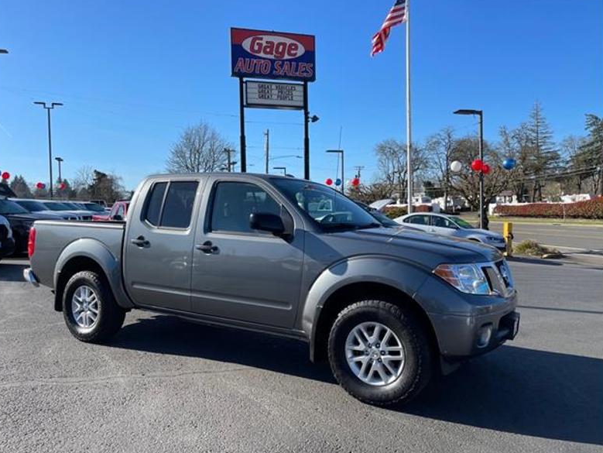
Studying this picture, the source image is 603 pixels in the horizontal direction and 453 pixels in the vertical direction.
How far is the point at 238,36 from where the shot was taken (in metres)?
18.0

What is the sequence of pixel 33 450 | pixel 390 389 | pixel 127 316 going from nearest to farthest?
1. pixel 33 450
2. pixel 390 389
3. pixel 127 316

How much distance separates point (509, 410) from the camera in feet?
12.2

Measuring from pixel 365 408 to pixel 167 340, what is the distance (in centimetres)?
278

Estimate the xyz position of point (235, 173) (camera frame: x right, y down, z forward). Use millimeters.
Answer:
(-657, -525, 4721)

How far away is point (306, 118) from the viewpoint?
1877 centimetres

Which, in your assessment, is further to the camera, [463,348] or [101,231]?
[101,231]

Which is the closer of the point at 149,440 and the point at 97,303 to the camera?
the point at 149,440

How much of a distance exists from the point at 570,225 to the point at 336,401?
139 ft

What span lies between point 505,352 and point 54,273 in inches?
205

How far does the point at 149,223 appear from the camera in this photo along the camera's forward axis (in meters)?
4.96

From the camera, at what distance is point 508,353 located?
510 centimetres

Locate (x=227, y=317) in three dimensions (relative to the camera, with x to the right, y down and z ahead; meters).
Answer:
(-0.69, 0.85, 4.42)

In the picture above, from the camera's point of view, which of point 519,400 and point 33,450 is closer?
point 33,450

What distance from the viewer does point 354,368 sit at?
12.6 feet

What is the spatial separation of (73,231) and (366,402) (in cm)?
385

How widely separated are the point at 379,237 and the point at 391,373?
1.09 metres

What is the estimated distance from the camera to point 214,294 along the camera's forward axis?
14.5ft

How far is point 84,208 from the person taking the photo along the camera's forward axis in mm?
25991

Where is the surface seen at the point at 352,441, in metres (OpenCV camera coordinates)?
(0.35, 1.46, 3.22)

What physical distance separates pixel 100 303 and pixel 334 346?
9.17 feet

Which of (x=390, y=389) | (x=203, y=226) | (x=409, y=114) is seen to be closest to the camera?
(x=390, y=389)

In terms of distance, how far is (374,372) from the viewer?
3.78 m
